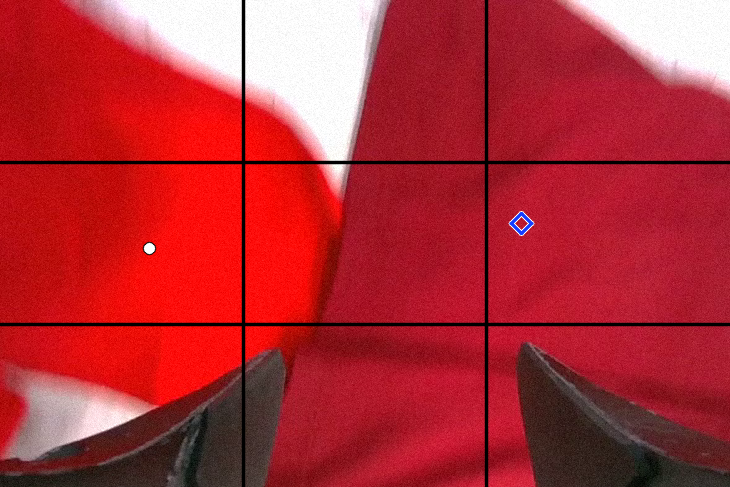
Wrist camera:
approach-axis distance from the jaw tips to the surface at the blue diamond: 13.0 centimetres
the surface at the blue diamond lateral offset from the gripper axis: Right by 6.9 centimetres
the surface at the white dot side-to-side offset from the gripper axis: Left by 12.0 centimetres
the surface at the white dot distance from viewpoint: 23.1 centimetres
